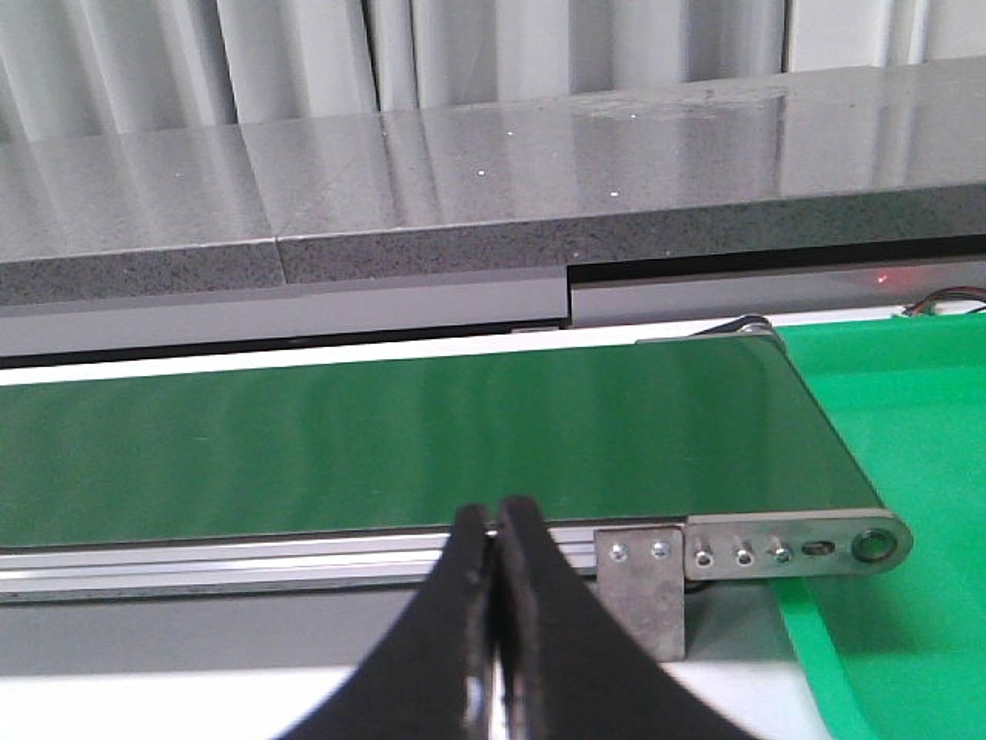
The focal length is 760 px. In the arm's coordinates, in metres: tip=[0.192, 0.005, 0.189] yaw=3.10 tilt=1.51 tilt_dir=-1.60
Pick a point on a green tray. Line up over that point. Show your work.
Green tray: pixel (891, 643)
Going straight down, the gripper lands: below the image
Offset right in the image ≈ 0.146 m
Offset up in the image ≈ 0.145 m
Image right, in the arm's axes = (cos(yaw), sin(yaw)) = (cos(3.10), sin(3.10)) = (-0.999, 0.042)
Image up, in the arm's axes = (-sin(yaw), cos(yaw)) = (-0.042, -0.999)
Move = offset right · image right + offset up · image up = 0.146 · (-0.999, 0.042) + 0.145 · (-0.042, -0.999) = (-0.152, -0.139) m
Goal = tip + move = (0.192, 0.005) + (-0.152, -0.139) = (0.040, -0.134) m
Distance to move = √((-0.152)² + (-0.139)²) = 0.206 m
Lined up to begin with (within 0.02 m)? 0.206 ≥ 0.02, so no
